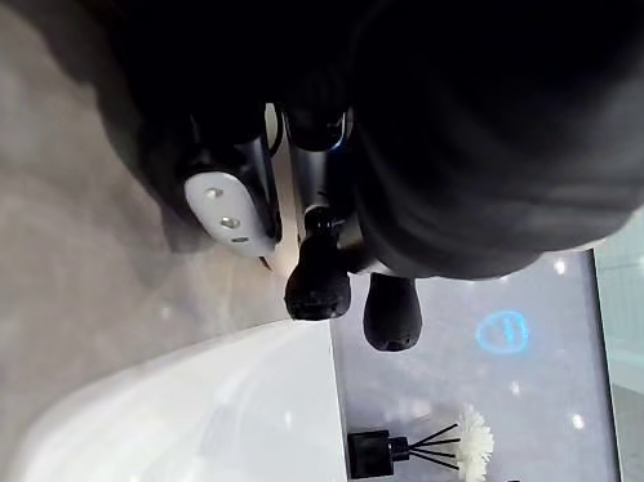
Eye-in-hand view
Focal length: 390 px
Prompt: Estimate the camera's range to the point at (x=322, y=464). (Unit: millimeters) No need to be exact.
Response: 274 mm

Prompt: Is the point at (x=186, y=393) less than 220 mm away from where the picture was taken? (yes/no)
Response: Yes

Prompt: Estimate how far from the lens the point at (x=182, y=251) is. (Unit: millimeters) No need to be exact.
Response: 124 mm

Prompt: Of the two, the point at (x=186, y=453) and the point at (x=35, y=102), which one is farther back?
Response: The point at (x=186, y=453)

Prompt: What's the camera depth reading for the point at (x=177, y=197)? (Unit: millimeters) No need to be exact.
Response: 114 mm

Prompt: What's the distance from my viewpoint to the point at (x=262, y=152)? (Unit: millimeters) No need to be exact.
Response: 100 mm

